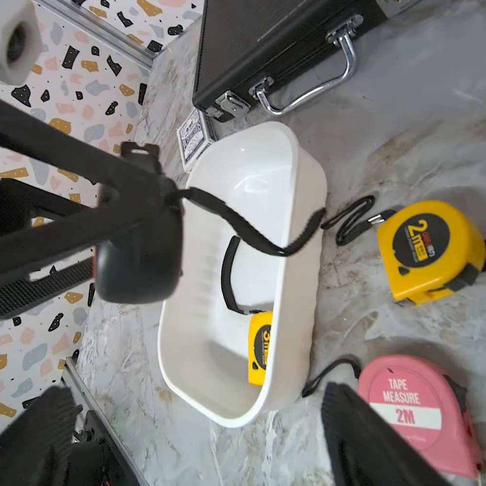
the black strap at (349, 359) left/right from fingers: 11.5 cm to the right
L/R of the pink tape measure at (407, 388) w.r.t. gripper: right
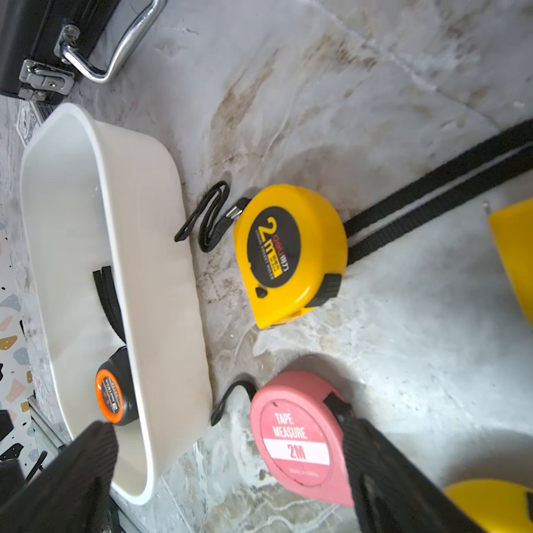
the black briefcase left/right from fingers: 15.2 cm to the left
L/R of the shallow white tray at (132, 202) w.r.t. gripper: left
